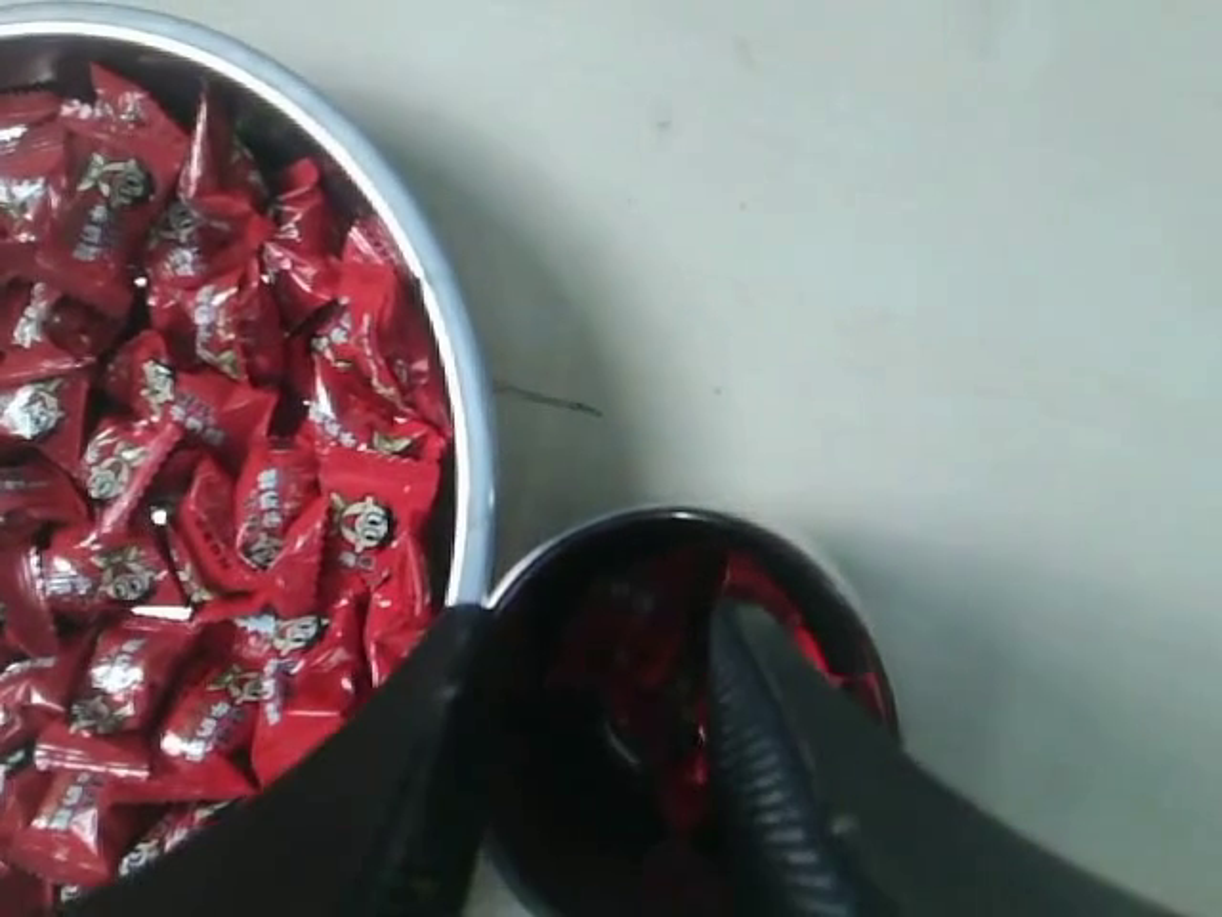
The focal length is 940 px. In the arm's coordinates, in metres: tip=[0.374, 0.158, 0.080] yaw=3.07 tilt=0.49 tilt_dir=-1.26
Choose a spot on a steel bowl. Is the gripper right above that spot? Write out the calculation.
Steel bowl: pixel (48, 39)
Going straight down, the gripper lands at: (679, 597)
Error right in the picture ≈ -0.145 m
Error up in the picture ≈ 0.127 m
Picture right, in the arm's axes = (cos(yaw), sin(yaw)) = (cos(3.07), sin(3.07)) = (-0.997, 0.072)
Picture up, in the arm's axes = (-sin(yaw), cos(yaw)) = (-0.072, -0.997)
Move = error right × picture right + error up × picture up = -0.145 × (-0.997, 0.072) + 0.127 × (-0.072, -0.997) = (0.135, -0.137) m
Target = tip + move = (0.374, 0.158) + (0.135, -0.137) = (0.509, 0.021) m
Distance to move = √(0.135² + (-0.137)²) = 0.192 m
Lined up (within 0.02 m)? 0.192 ≥ 0.02, so no
